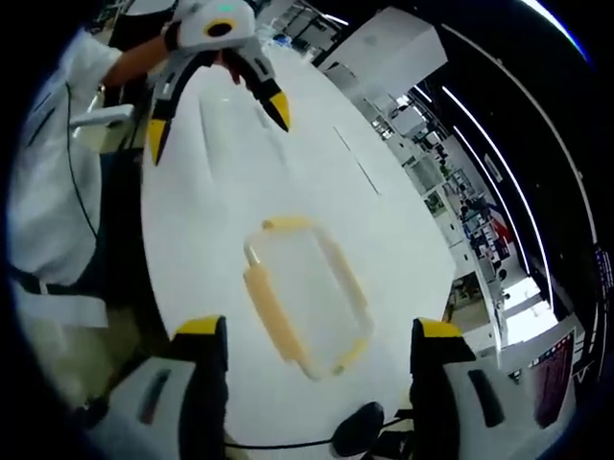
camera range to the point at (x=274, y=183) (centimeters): 31
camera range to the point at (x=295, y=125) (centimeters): 47
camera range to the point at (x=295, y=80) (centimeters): 71
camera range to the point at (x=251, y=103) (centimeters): 39
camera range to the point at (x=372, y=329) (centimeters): 30
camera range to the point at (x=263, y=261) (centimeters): 23
